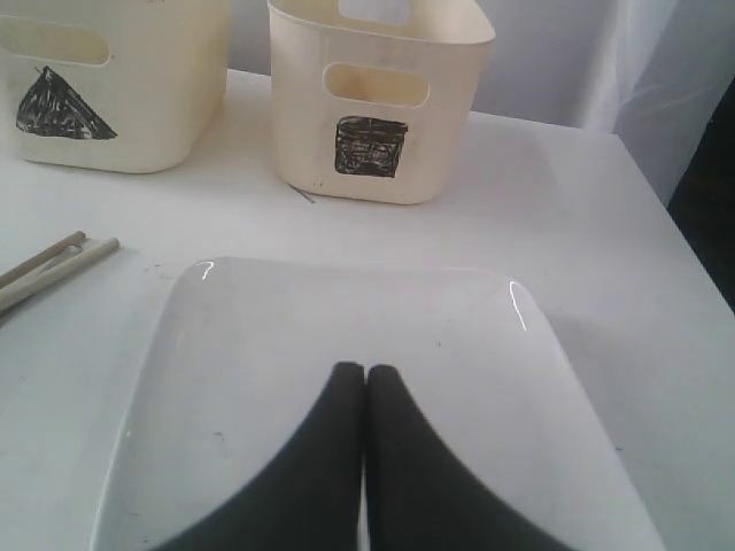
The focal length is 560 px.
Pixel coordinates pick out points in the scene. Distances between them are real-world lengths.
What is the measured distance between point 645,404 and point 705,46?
18.90 inches

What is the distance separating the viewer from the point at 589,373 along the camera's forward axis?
371 millimetres

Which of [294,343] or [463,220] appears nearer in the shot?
[294,343]

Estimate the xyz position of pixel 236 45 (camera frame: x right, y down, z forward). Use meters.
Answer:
(-0.172, -0.271, 0.756)

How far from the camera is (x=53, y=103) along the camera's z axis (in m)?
0.457

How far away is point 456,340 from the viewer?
379 mm

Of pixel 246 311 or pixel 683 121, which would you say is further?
pixel 683 121

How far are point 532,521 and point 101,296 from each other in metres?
0.293

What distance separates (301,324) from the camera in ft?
1.229

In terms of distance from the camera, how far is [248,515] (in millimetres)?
68

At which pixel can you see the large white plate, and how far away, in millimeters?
(346, 333), 373 millimeters

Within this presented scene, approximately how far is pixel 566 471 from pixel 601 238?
0.266 metres

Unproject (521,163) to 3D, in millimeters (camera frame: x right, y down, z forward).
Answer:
(172, -94, 624)

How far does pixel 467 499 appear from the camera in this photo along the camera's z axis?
0.068 m

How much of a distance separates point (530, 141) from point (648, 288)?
27.4cm

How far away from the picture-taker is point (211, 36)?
537 mm

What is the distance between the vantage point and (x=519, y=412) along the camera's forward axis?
33.5 cm

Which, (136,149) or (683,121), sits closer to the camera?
(136,149)
